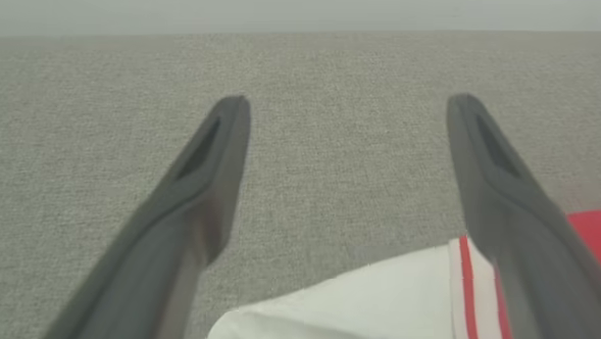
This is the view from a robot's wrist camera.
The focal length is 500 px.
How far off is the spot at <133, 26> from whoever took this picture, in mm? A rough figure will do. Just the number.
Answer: 578
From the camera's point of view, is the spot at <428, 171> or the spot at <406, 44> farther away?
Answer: spot at <406, 44>
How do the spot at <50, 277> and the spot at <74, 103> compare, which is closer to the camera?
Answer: spot at <50, 277>
